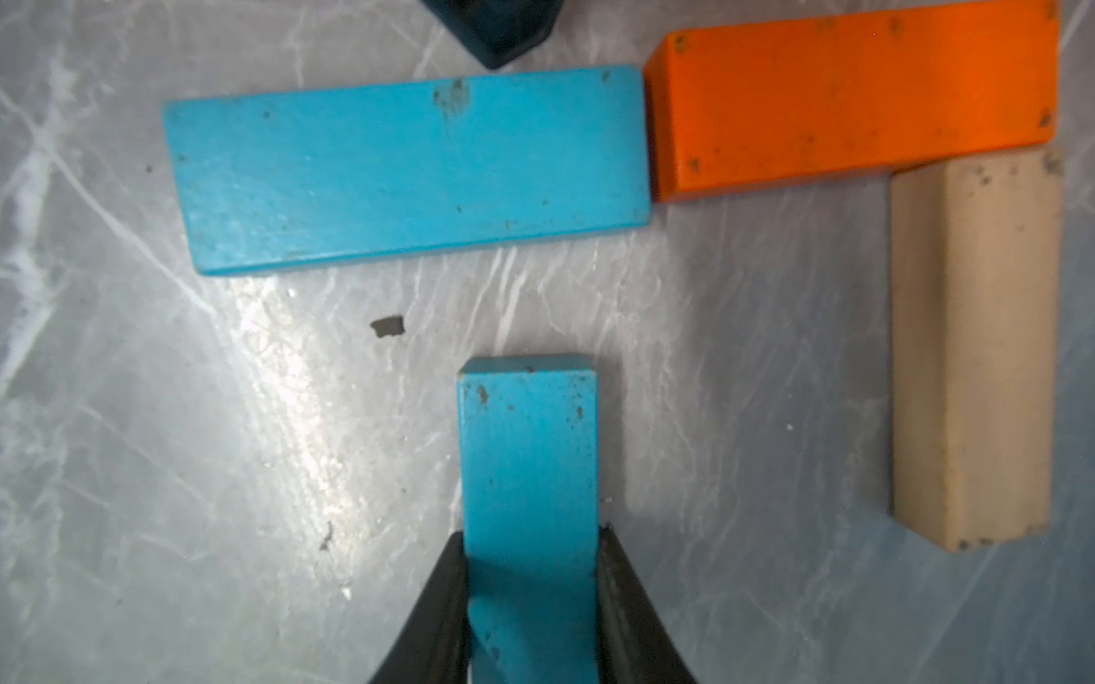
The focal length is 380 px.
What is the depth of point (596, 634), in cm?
8.5
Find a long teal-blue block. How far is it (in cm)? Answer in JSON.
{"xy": [409, 169], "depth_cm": 7.4}
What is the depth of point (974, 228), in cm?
8.6
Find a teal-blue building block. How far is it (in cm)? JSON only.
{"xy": [526, 450], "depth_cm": 8.0}
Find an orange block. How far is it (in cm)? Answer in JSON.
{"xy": [853, 101], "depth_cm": 8.0}
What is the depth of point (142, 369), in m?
0.087
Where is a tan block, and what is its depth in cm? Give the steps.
Location: (975, 350)
Opposite edges: (975, 154), (975, 546)
Span in the image = 546 - 154 = 392 px
Physical span ~ 8.7 cm
Depth = focal length * physical span / span in the image = 380 * 8.7 / 392 = 8.4 cm
